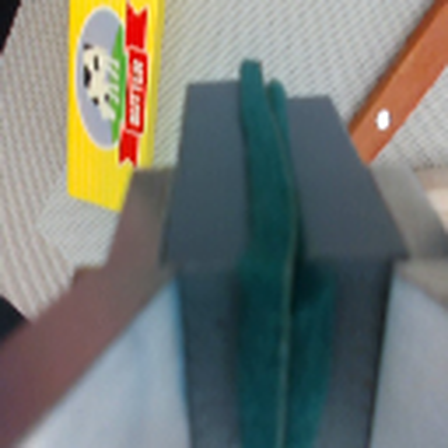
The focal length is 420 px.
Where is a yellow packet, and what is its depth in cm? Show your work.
Pixel: (117, 47)
Endpoints: (68, 102), (155, 105)
Apparent size = sqrt((155 - 68)^2 + (105 - 102)^2) = 87 px
Actual size: about 3.6 cm
Depth = focal length * actual size / apparent size = 420 * 3.6 / 87 = 17.4 cm
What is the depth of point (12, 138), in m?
0.189
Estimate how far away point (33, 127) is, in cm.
18.7
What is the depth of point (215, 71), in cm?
17.6
